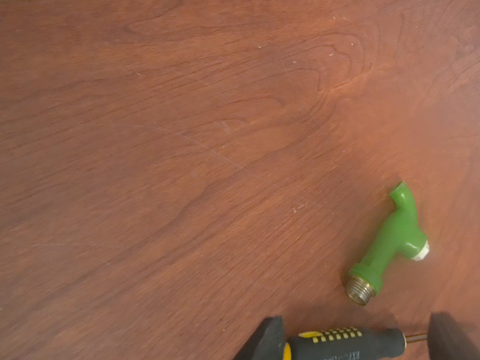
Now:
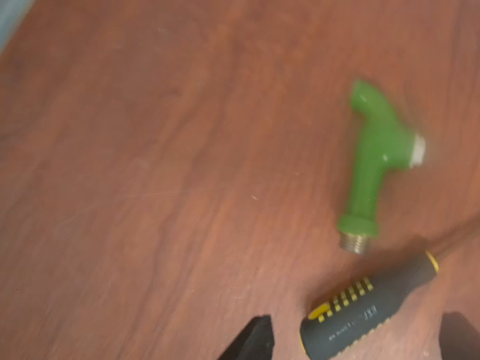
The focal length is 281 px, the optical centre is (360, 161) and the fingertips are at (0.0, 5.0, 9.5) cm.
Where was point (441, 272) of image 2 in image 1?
[403, 354]
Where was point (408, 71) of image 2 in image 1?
[426, 197]
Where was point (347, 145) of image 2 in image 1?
[374, 218]
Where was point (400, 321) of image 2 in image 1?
out of view
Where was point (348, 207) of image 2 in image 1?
[366, 261]
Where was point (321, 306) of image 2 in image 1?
[313, 332]
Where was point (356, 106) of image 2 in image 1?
[394, 196]
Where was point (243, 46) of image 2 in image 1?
[339, 109]
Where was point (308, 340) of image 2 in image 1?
[298, 355]
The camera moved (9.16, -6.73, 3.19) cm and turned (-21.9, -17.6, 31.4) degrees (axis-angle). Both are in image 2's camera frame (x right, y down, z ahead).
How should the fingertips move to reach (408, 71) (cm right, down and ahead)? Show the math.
In image 1: (426, 197)
Lens distortion: small
Corrected for the turn = (426, 197) rotated by (21.9, 17.6, -31.4) degrees = (510, 15)
Parallax in x = 510 - 408 = 102 px
Pixels from centre = 510 - 360 = 150 px
Depth = (focal length × move right - pixels from centre × move ahead) / parallax = (281 × 9.16 - 150 × 3.19) / 102 = (2573.96 - 478.5) / 102 = 2095.46 / 102 = 20.5 cm
Right of the camera ≈ 3.6 cm
Down from the camera ≈ -6.2 cm
Offset = (right, down, depth) - fingertips = (3.6, -6.2, 20.5) - (0.0, 5.0, 9.5) = (3.6, -11.2, 11.0) cm
Is that point where the fingertips would close? no
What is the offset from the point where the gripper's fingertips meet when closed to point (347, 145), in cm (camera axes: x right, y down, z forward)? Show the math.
In image 1: (374, 218)
Lens distortion: small
Corrected for the turn = (374, 218) rotated by (21.9, 17.6, -31.4) degrees = (462, 72)
Parallax in x = 462 - 347 = 115 px
Pixels from centre = 462 - 360 = 102 px
Depth = (focal length × move right - pixels from centre × move ahead) / parallax = (281 × 9.16 - 102 × 3.19) / 115 = (2573.96 - 325.38) / 115 = 2248.58 / 115 = 19.6 cm
Right of the camera = (x - centre x) × depth / focal length = (347 - 360) × 19.6 / 281 = -0.9 cm
Down from the camera = (y - centre y) × depth / focal length = (145 - 161) × 19.6 / 281 = -1.1 cm
Offset = (right, down, depth) - fingertips = (-0.9, -1.1, 19.6) - (0.0, 5.0, 9.5) = (-0.9, -6.1, 10.1) cm
Is that point where the fingertips would close? no
